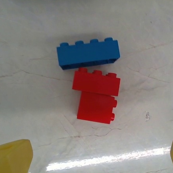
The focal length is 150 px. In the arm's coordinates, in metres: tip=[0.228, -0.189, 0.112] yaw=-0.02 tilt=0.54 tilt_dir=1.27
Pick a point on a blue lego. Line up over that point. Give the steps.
Blue lego: at (89, 53)
Where the gripper would land: (88, 123)
Gap right in the image ~ -0.002 m
Gap up in the image ~ 0.076 m
Image right, in the arm's axes = (cos(yaw), sin(yaw)) = (cos(-0.02), sin(-0.02)) = (1.000, -0.020)
Image up, in the arm's axes = (-sin(yaw), cos(yaw)) = (0.020, 1.000)
Move = gap right * image right + gap up * image up = -0.002 * (1.000, -0.020) + 0.076 * (0.020, 1.000) = (0.000, 0.076) m
Target = tip + move = (0.228, -0.189) + (0.000, 0.076) = (0.228, -0.113) m
Length of the move = sqrt(0.000**2 + 0.076**2) = 0.076 m
Lined up before moving (within 0.02 m)? 0.076 >= 0.02, so no
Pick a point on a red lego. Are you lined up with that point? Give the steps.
Red lego: at (96, 83)
Where the gripper would land: (88, 123)
Gap right in the image ~ 0.006 m
Gap up in the image ~ 0.045 m
Image right, in the arm's axes = (cos(yaw), sin(yaw)) = (cos(-0.02), sin(-0.02)) = (1.000, -0.020)
Image up, in the arm's axes = (-sin(yaw), cos(yaw)) = (0.020, 1.000)
Move = gap right * image right + gap up * image up = 0.006 * (1.000, -0.020) + 0.045 * (0.020, 1.000) = (0.007, 0.045) m
Target = tip + move = (0.228, -0.189) + (0.007, 0.045) = (0.235, -0.144) m
Length of the move = sqrt(0.007**2 + 0.045**2) = 0.046 m
Lined up (within 0.02 m)? 0.046 >= 0.02, so no
